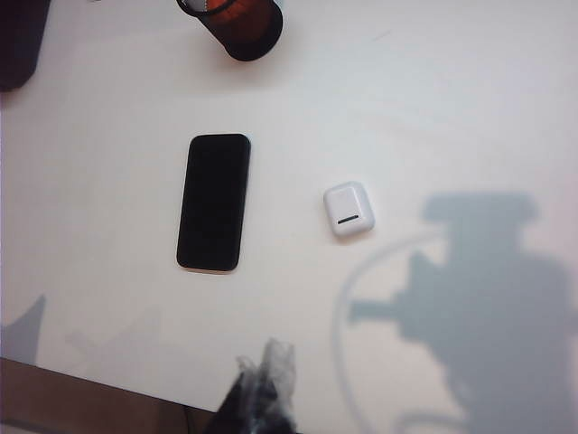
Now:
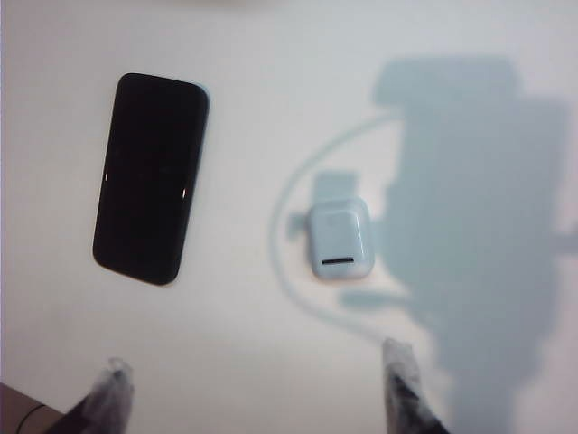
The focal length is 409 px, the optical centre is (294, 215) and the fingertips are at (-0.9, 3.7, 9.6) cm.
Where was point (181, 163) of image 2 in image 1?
[235, 185]
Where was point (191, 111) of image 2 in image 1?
[239, 152]
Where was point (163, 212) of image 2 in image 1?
[226, 220]
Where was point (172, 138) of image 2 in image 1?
[229, 170]
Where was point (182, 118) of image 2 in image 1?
[234, 156]
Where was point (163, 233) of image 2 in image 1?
[226, 234]
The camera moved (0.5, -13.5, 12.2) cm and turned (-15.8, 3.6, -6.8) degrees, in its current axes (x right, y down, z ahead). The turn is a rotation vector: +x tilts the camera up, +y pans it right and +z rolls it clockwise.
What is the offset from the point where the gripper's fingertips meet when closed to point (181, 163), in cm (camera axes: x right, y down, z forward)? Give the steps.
Match in image 1: (235, 185)
Lens distortion: small
With the camera's turn undone = (235, 185) rotated by (15.8, -3.6, 6.8) degrees = (215, 56)
Shift in y = 56 - 163 = -107 px
Pixels from centre = 56 - 215 = -159 px
Depth = (focal length · move down - pixels from centre · move ahead) / shift = (409 · (-13.5) - (-159) · 12.2) / (-107) = (-5521.5 - (-1939.8)) / (-107) = -3581.7 / (-107) = 33.5 cm
Right of the camera = (x - centre x) · depth / focal length = (181 - 294) · 33.5 / 409 = -9.3 cm
Down from the camera = (y - centre y) · depth / focal length = (163 - 215) · 33.5 / 409 = -4.3 cm
Offset = (right, down, depth) - fingertips = (-9.3, -4.3, 33.5) - (-0.9, 3.7, 9.6) = (-8.4, -8.0, 23.9) cm
Is that point where the fingertips would close? no
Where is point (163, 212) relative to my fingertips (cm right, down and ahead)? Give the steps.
Match in image 1: (226, 220)
Lens distortion: small
With the camera's turn undone = (226, 220) rotated by (15.8, -3.6, 6.8) degrees = (203, 94)
Shift in y = 94 - 212 = -118 px
Pixels from centre = 94 - 215 = -121 px
Depth = (focal length · move down - pixels from centre · move ahead) / shift = (409 · (-13.5) - (-121) · 12.2) / (-118) = (-5521.5 - (-1476.2)) / (-118) = -4045.3 / (-118) = 34.3 cm
Right of the camera ≈ -10.8 cm
Down from the camera ≈ -0.2 cm
Offset = (right, down, depth) - fingertips = (-10.8, -0.2, 34.3) - (-0.9, 3.7, 9.6) = (-9.9, -3.9, 24.7) cm
Is that point where the fingertips would close? no
